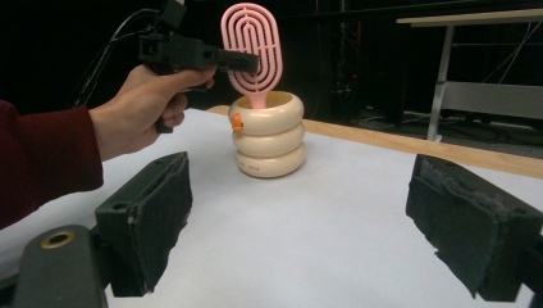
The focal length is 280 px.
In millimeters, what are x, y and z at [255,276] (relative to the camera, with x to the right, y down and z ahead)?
(-13, 110, 250)

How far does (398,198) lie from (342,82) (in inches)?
67.90

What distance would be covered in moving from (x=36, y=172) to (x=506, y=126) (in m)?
2.254

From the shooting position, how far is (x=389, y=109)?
5.758ft

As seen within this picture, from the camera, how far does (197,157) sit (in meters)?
0.471

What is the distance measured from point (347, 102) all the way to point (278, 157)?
66.97 inches

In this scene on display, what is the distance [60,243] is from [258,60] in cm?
32.0

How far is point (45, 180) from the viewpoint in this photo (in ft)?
0.818

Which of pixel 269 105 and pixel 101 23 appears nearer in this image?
pixel 269 105

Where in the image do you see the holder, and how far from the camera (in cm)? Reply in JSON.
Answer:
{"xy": [268, 137], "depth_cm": 35.7}

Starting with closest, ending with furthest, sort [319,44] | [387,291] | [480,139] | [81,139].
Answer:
[387,291] < [81,139] < [319,44] < [480,139]

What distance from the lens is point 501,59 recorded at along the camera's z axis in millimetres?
1452

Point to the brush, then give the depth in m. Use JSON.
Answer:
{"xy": [251, 44], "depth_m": 0.346}

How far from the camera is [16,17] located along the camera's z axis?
689 millimetres

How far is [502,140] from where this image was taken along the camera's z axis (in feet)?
5.272

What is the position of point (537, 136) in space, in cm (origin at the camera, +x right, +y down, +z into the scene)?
(154.0, -10.2, 159.6)

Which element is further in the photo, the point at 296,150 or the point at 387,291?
the point at 296,150

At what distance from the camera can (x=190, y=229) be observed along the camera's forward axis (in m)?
0.313

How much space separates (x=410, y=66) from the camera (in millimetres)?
1810
